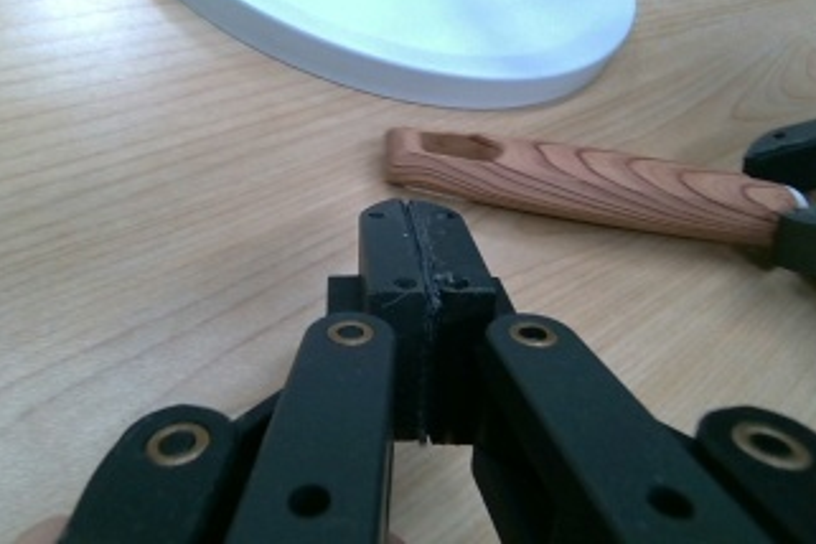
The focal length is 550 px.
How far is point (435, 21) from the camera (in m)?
0.172
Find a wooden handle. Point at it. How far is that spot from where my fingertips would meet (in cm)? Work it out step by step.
Where the fingertips would meet: pixel (401, 270), depth: about 11.2 cm
Wooden handle: pixel (588, 184), depth: about 14.0 cm
Forward = object depth - fingertip depth = 14.0 - 11.2 = 2.8 cm
Right of the fingertips: about 5.0 cm
Down from the fingertips: about -2.0 cm
Straight-line distance = sqrt(forward^2 + right^2 + down^2) = sqrt(2.8^2 + 5.0^2 + (-2.0)^2) = 6.1 cm
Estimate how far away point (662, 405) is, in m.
0.129
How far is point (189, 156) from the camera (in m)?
0.132
